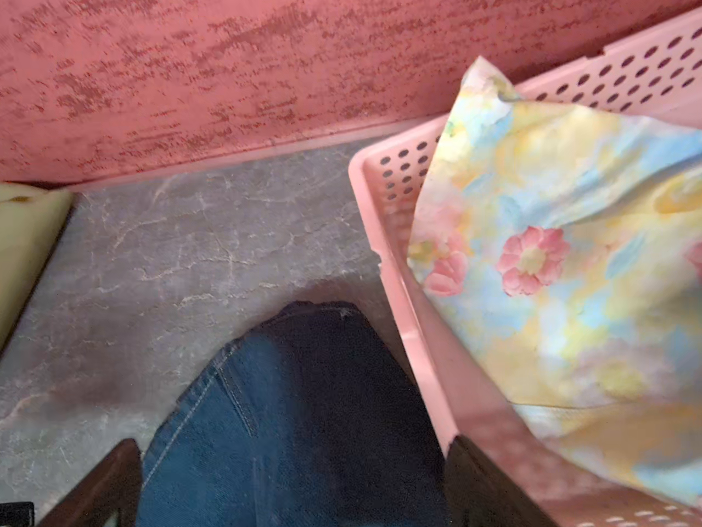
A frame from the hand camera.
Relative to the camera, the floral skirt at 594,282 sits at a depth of 0.261 meters.
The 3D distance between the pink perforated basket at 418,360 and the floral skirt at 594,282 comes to 0.127 meters.
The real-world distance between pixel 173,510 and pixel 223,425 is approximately 0.071 meters.
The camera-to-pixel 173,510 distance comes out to 0.262 meters.
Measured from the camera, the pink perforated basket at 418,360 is 0.218 meters away.
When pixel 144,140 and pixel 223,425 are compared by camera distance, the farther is pixel 144,140.
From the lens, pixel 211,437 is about 0.266 meters away.
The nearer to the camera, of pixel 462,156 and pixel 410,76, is pixel 462,156.
